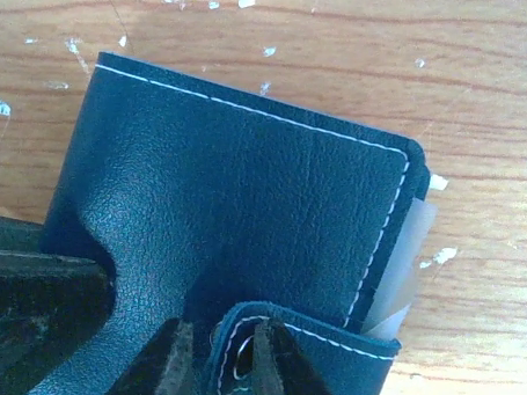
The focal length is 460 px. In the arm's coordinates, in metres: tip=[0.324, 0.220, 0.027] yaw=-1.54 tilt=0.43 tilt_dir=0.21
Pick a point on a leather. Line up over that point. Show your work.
Leather: at (226, 199)
Going straight down, the gripper lands at: (226, 337)
Offset right in the image ≈ 0.001 m
Offset up in the image ≈ 0.029 m
Image right, in the arm's axes = (cos(yaw), sin(yaw)) = (cos(-1.54), sin(-1.54)) = (0.031, -1.000)
Image up, in the arm's axes = (-sin(yaw), cos(yaw)) = (1.000, 0.031)
Move = offset right · image right + offset up · image up = 0.001 · (0.031, -1.000) + 0.029 · (1.000, 0.031) = (0.029, 0.000) m
New position = tip + move = (0.324, 0.220) + (0.029, 0.000) = (0.353, 0.220) m
Distance to move = √(0.029² + 0.000²) = 0.029 m
Lined up to begin with (within 0.02 m)? 0.029 ≥ 0.02, so no
